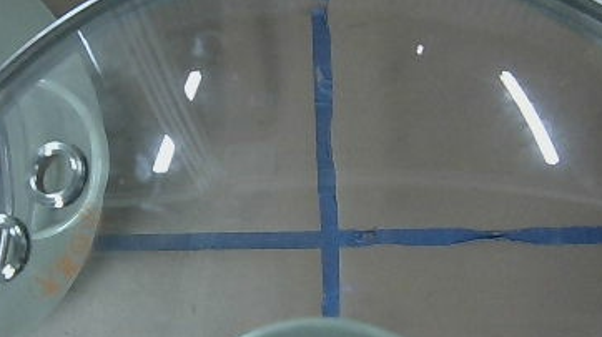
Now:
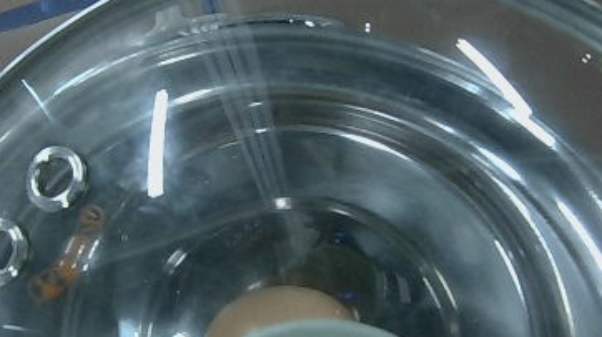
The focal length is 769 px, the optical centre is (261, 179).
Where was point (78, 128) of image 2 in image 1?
out of view
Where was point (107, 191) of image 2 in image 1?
out of view
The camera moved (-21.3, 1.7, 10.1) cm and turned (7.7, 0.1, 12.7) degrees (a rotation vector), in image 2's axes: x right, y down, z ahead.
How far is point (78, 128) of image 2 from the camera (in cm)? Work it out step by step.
Same point in image 1: out of view, so can't triangulate
Depth by eye ≈ 23.3 cm
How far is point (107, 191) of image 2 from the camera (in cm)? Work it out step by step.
Same point in image 1: out of view, so can't triangulate
Depth by eye ≈ 25.1 cm
